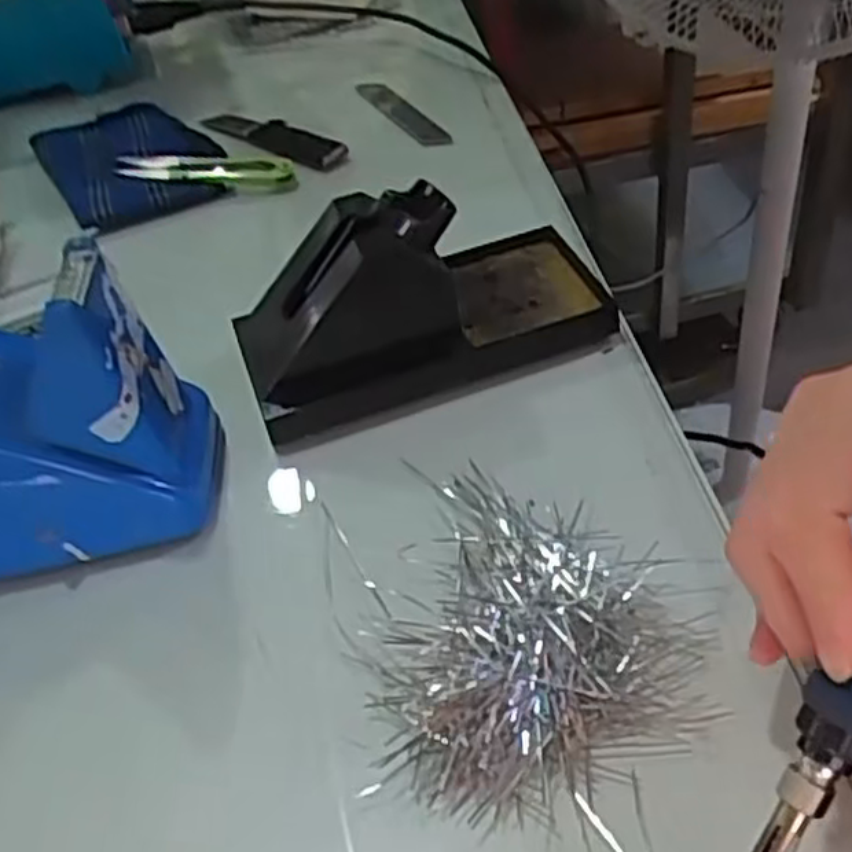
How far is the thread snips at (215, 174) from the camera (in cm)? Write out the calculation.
Edges: (114, 169), (295, 174)
Physical size parallel to the image plane ≈ 10.4 cm
Apparent size = √((295 - 114)² + (174 - 169)²) = 181 px
Focal length ≈ 940 px
Distance from the camera = focal length × physical size / apparent size = 940 × 10.4 / 181 = 54.0 cm
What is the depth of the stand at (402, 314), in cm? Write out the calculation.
Edges: (243, 361), (572, 249)
Physical size parallel to the image plane ≈ 15.1 cm
Apparent size = √((572 - 243)² + (361 - 249)²) = 348 px
Distance from the camera = focal length × physical size / apparent size = 940 × 15.1 / 348 = 40.8 cm
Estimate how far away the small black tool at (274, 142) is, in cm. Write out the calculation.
Edges: (210, 117), (340, 164)
Physical size parallel to the image plane ≈ 8.5 cm
Apparent size = √((340 - 210)² + (164 - 117)²) = 138 px
Distance from the camera = focal length × physical size / apparent size = 940 × 8.5 / 138 = 57.9 cm
